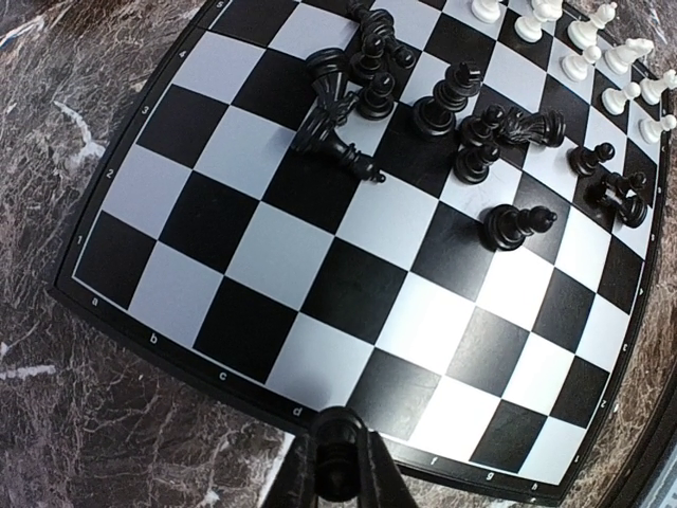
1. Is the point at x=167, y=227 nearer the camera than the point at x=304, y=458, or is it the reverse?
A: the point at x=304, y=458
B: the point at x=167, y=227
A
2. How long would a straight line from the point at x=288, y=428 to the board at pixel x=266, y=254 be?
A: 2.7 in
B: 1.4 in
A
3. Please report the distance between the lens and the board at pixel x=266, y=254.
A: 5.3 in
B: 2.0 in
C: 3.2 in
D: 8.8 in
A
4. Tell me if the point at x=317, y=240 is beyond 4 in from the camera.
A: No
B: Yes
B
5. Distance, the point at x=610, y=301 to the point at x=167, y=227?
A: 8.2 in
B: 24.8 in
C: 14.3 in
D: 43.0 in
A
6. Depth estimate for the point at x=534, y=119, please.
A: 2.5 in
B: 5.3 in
B
